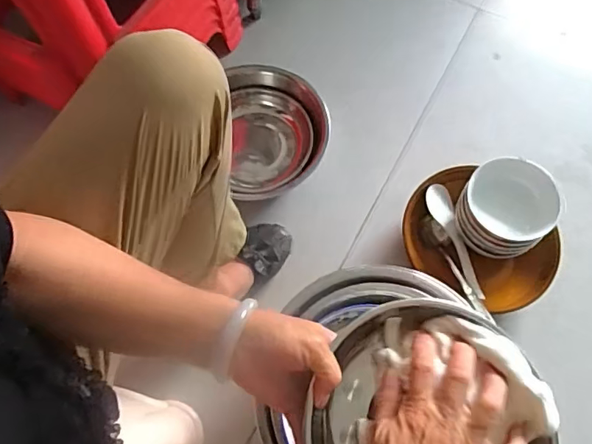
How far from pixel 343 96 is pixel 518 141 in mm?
386

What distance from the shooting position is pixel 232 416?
2.470 feet

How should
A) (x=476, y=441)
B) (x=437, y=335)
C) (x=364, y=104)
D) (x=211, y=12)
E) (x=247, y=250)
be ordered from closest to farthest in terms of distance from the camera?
1. (x=476, y=441)
2. (x=437, y=335)
3. (x=247, y=250)
4. (x=211, y=12)
5. (x=364, y=104)

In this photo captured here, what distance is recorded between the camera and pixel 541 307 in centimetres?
81.2

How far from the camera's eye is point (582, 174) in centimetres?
87.1

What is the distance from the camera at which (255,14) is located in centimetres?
101.9

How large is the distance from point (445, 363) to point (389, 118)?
0.607 m

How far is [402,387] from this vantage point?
0.424 metres

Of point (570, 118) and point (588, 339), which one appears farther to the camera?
point (570, 118)

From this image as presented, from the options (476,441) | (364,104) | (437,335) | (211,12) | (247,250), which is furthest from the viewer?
(364,104)

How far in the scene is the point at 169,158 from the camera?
45.8 cm

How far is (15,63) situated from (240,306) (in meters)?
0.606

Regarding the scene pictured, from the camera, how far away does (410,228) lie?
82.7 cm

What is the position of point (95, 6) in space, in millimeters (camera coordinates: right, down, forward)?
(-266, -287, 644)

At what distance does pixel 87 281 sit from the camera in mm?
399

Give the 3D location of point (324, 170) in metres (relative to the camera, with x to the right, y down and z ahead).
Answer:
(0.056, -0.101, 0.955)

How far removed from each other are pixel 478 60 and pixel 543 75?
0.129 meters

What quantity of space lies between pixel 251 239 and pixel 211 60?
0.388m

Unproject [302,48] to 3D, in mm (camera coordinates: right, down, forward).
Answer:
(15, -394, 1098)

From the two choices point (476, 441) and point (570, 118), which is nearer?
point (476, 441)

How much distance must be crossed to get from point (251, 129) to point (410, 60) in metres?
0.399

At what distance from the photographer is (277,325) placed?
0.398 metres

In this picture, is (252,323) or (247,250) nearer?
(252,323)
